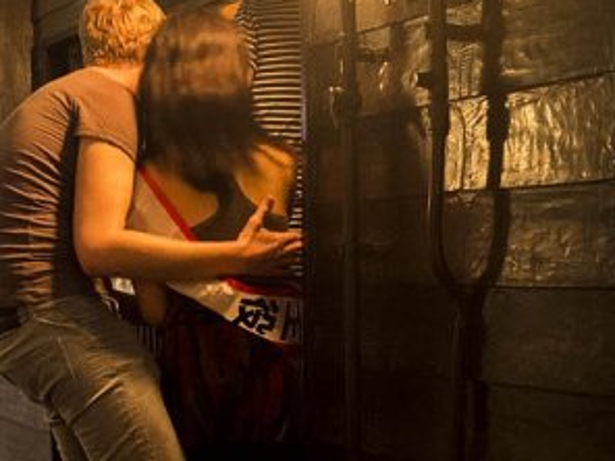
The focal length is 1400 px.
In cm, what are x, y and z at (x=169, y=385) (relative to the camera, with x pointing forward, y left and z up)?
(376, 37, -42)

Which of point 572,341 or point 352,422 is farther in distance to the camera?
point 352,422

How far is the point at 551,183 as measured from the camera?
2961mm

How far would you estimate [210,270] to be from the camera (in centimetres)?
349

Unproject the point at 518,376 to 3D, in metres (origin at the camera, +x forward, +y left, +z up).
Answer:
(3.03, -0.46, -0.32)

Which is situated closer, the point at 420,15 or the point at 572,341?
the point at 572,341

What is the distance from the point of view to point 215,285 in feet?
11.8

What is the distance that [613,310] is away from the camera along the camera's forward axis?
2754mm

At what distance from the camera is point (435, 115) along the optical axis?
3243 mm

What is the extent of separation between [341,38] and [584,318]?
3.68 ft

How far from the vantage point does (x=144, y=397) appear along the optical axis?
3.47 metres

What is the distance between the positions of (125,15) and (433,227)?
3.53ft

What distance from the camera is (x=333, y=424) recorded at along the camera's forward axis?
373 centimetres

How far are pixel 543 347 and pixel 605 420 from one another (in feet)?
0.80

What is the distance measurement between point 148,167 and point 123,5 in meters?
0.44

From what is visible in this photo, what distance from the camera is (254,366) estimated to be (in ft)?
12.3

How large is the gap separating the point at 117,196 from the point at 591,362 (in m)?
1.28

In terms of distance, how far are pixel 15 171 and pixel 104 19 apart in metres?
0.47

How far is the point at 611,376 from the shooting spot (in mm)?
2767

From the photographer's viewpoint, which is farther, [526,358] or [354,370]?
[354,370]

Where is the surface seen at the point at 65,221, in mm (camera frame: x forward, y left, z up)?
(3636, 625, 23)
